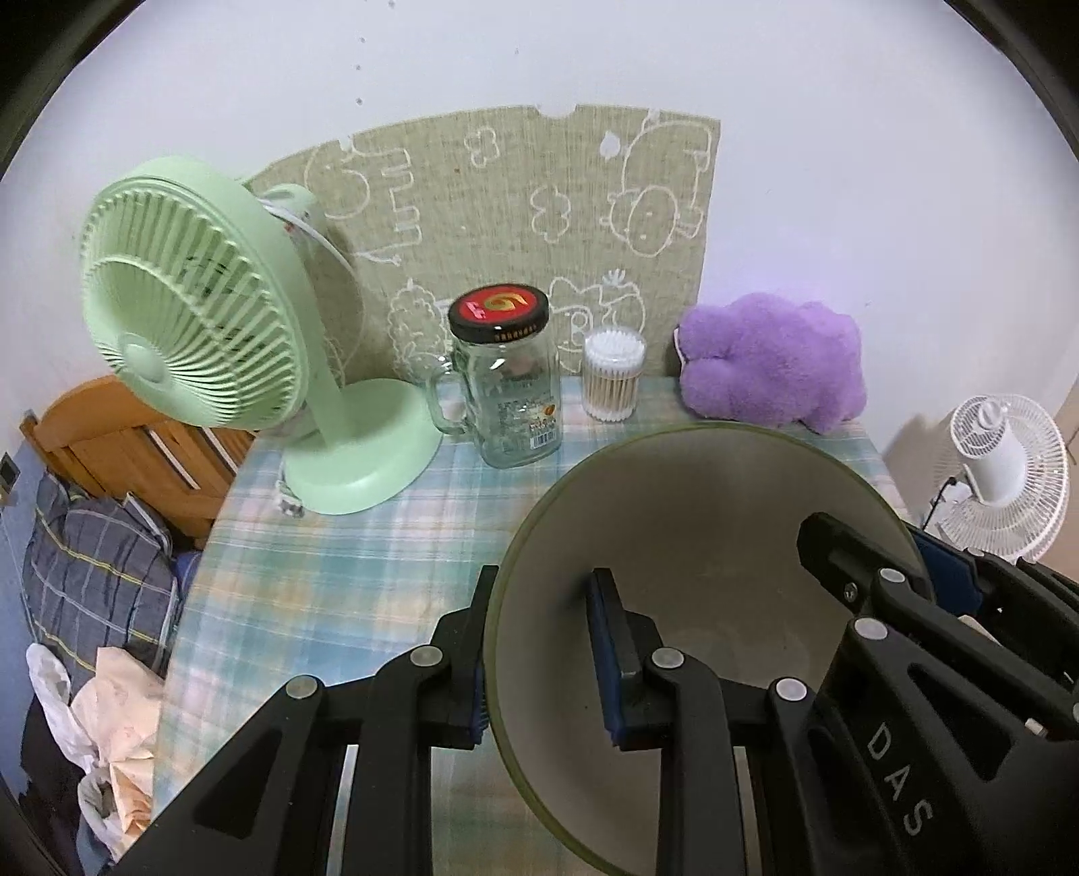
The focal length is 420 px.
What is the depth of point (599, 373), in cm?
35.2
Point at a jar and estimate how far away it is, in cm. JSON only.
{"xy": [510, 385], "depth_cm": 29.0}
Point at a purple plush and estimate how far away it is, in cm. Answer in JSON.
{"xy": [769, 378], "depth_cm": 33.9}
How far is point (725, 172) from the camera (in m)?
0.272
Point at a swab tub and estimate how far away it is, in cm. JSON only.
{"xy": [614, 378], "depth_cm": 35.0}
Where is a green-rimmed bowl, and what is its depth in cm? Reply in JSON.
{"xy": [709, 540], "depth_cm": 13.8}
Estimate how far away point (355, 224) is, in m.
0.309
